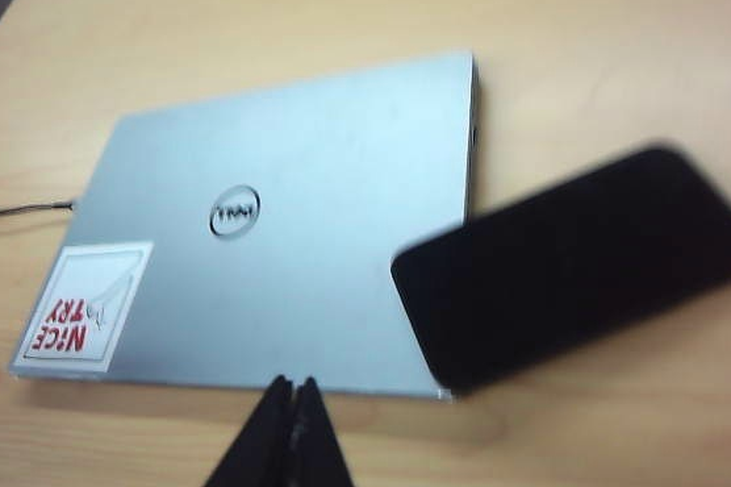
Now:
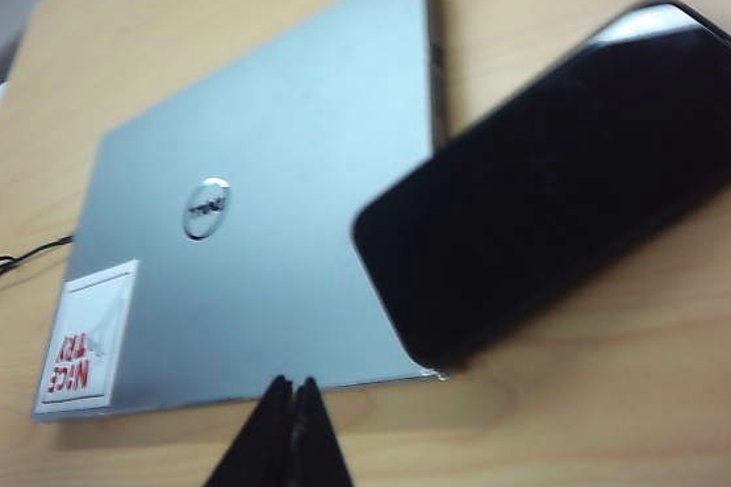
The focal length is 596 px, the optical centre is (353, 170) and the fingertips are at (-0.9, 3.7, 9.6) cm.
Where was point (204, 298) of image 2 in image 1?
[224, 291]
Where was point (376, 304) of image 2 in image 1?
[409, 331]
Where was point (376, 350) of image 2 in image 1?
[396, 368]
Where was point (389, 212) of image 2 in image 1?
[430, 259]
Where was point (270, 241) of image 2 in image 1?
[299, 255]
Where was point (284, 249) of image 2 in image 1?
[313, 265]
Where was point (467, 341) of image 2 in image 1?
[485, 374]
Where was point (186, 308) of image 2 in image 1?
[203, 297]
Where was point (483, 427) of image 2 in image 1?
[475, 446]
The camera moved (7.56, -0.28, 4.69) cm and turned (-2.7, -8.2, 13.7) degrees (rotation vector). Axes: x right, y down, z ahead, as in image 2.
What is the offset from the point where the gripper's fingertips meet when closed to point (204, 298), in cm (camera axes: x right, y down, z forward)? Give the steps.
In image 1: (224, 291)
Lens distortion: small
Corrected for the turn = (224, 291) rotated by (2.7, 8.2, -13.7) degrees = (339, 277)
Parallax in x = 339 - 204 = 135 px
Pixels from centre = 339 - 353 = -14 px
Depth = (focal length * move right - pixels from centre * move ahead) / parallax = (596 * 7.56 - (-14) * 4.69) / 135 = (4505.76 - (-65.66)) / 135 = 4571.42 / 135 = 33.9 cm
Right of the camera = (x - centre x) * depth / focal length = (204 - 353) * 33.9 / 596 = -8.5 cm
Down from the camera = (y - centre y) * depth / focal length = (298 - 170) * 33.9 / 596 = 7.3 cm
From the fingertips = (right, down, depth) - fingertips = (-8.5, 7.3, 33.9) - (-0.9, 3.7, 9.6) = (-7.6, 3.6, 24.3) cm
Would the fingertips close on that exact spot? no
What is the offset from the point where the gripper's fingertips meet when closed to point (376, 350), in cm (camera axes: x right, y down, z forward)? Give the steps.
In image 1: (396, 368)
Lens distortion: small
Corrected for the turn = (396, 368) rotated by (2.7, 8.2, -13.7) degrees = (525, 316)
Parallax in x = 525 - 376 = 149 px
Pixels from centre = 525 - 353 = 172 px
Depth = (focal length * move right - pixels from centre * move ahead) / parallax = (596 * 7.56 - 172 * 4.69) / 149 = (4505.76 - 806.68) / 149 = 3699.08 / 149 = 24.8 cm
Right of the camera = (x - centre x) * depth / focal length = (376 - 353) * 24.8 / 596 = 1.0 cm
Down from the camera = (y - centre y) * depth / focal length = (350 - 170) * 24.8 / 596 = 7.5 cm
From the fingertips = (right, down, depth) - fingertips = (1.0, 7.5, 24.8) - (-0.9, 3.7, 9.6) = (1.9, 3.8, 15.2) cm
Would the fingertips close on that exact spot? no
